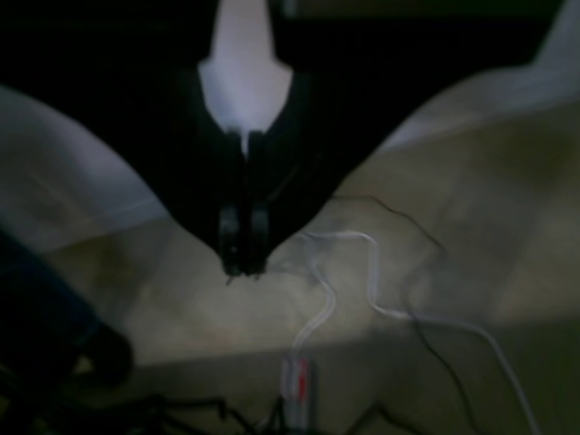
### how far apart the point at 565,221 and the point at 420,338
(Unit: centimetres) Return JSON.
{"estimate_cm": 35.2}

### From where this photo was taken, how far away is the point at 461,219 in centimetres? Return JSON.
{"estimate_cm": 76.1}

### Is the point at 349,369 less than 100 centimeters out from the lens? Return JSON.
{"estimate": true}

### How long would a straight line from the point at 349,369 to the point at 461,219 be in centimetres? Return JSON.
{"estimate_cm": 38.9}

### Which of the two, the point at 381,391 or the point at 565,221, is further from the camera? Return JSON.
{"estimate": "point at 565,221"}

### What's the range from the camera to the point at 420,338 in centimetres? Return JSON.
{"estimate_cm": 64.7}

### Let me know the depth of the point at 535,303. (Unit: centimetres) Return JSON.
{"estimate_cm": 64.0}

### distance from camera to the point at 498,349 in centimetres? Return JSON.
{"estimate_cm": 61.3}

